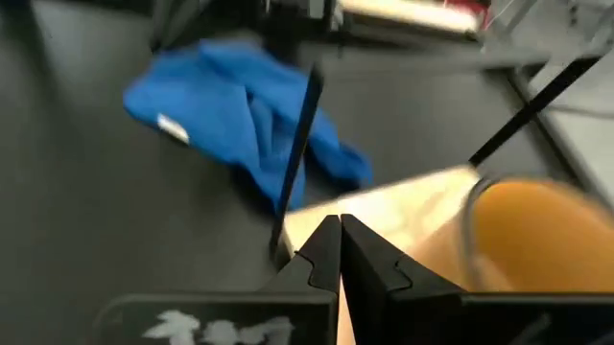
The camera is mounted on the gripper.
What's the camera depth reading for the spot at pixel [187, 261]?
9.3 in
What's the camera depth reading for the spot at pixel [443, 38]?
20.4 in
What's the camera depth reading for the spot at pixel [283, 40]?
16.7 in
